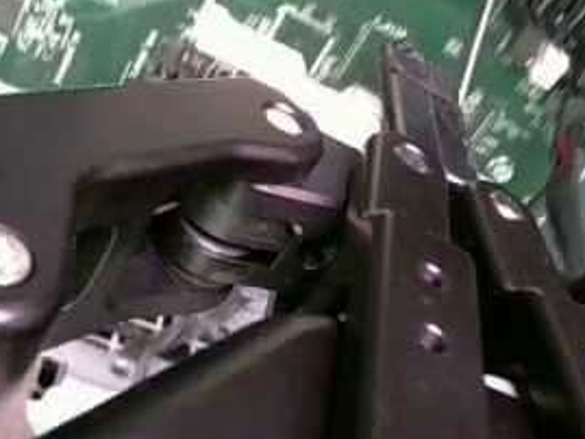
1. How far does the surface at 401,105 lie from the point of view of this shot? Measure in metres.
0.145 meters
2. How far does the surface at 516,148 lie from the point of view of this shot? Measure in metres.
0.249 meters
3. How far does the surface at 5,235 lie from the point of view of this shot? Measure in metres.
0.076 meters
